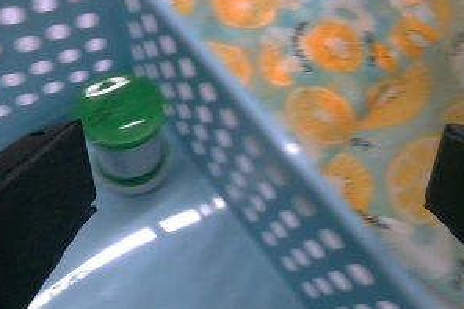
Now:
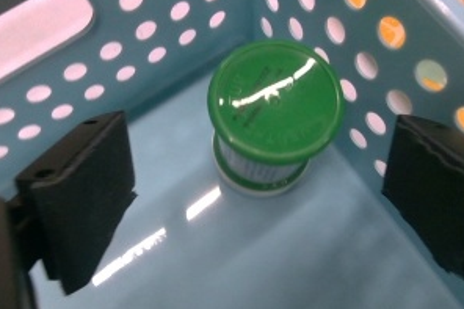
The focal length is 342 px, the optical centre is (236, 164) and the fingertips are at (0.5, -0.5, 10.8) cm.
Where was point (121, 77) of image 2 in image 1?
[22, 102]
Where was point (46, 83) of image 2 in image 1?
out of view
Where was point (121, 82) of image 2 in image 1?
[23, 106]
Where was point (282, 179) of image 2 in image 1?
[150, 171]
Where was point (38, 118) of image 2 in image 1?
out of view
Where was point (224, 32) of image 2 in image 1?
[112, 75]
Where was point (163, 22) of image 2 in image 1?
[57, 63]
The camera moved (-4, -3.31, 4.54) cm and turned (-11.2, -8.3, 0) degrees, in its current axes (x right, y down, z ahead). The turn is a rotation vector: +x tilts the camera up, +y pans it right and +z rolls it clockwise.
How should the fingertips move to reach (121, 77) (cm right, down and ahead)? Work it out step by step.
Match in image 1: (22, 102)
Lens distortion: small
With the camera's turn undone = (22, 102) rotated by (11.2, 8.3, 0) degrees = (76, 37)
Parallax in x = 76 − 121 = -45 px
Pixels from centre = 76 − 236 = -160 px
Depth = (focal length × move right − pixels from centre × move ahead) / parallax = (342 × (-4) − (-160) × 4.54) / (-45) = (-1368 − (-726.4)) / (-45) = -641.6 / (-45) = 14.3 cm
Right of the camera = (x − centre x) × depth / focal length = (121 − 236) × 14.3 / 342 = -4.8 cm
Down from the camera = (y − centre y) × depth / focal length = (77 − 164) × 14.3 / 342 = -3.6 cm
Offset = (right, down, depth) − fingertips = (-4.8, -3.6, 14.3) − (0.5, -0.5, 10.8) = (-5.3, -3.1, 3.5) cm
Between the fingers? no
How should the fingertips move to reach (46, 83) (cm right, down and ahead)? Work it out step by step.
Match in image 1: out of view, so can't triangulate
Estimated depth ≈ 11.9 cm
Right of the camera = (x − centre x) × depth / focal length = (46 − 236) × 11.9 / 342 = -6.6 cm
Down from the camera = (y − centre y) × depth / focal length = (83 − 164) × 11.9 / 342 = -2.8 cm
Offset = (right, down, depth) − fingertips = (-6.6, -2.8, 11.9) − (0.5, -0.5, 10.8) = (-7.1, -2.3, 1.1) cm
Between the fingers? no
